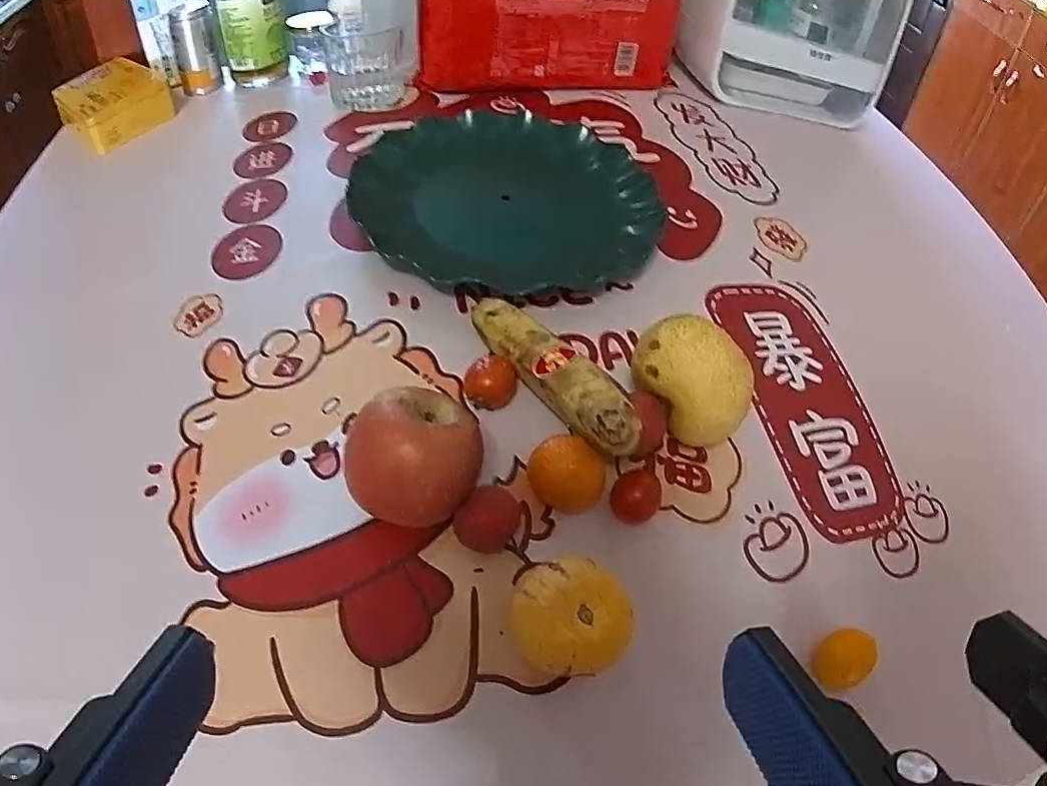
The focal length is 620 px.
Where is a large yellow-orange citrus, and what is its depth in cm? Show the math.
Location: (571, 617)
Edges: (508, 619), (632, 612)
Size in the image = √((632 - 508)² + (619 - 612)²) = 124 px
True size ≈ 5.3 cm
Depth = focal length × true size / size in the image = 620 × 5.3 / 124 = 26.5 cm
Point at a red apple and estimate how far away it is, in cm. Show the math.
Location: (413, 457)
Edges: (399, 526), (427, 387)
Size in the image = √((427 - 399)² + (526 - 387)²) = 142 px
True size ≈ 6.8 cm
Depth = focal length × true size / size in the image = 620 × 6.8 / 142 = 29.7 cm
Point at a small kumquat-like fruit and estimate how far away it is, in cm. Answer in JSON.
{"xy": [845, 658], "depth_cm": 25.4}
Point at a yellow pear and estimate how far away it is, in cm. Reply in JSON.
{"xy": [696, 378], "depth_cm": 29.6}
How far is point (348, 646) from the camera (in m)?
0.28
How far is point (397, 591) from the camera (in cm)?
29.5
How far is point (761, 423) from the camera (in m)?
0.35
